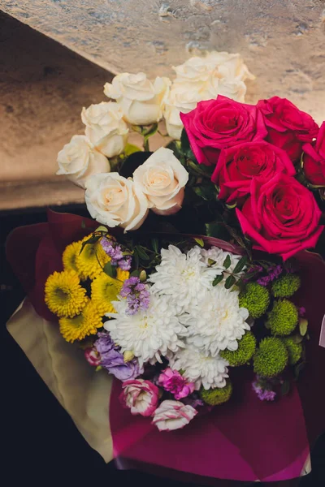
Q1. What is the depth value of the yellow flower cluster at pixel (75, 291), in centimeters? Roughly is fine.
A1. Roughly 72 cm

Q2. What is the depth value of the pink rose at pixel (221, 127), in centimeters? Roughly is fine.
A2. Roughly 66 cm

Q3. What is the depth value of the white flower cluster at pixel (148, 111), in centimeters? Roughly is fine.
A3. Roughly 73 cm

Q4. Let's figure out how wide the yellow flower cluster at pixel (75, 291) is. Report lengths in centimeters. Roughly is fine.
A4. Roughly 8 cm

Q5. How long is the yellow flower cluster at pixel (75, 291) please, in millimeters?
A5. Roughly 118 mm

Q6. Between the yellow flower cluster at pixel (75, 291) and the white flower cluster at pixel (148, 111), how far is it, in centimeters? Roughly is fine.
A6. Roughly 21 cm

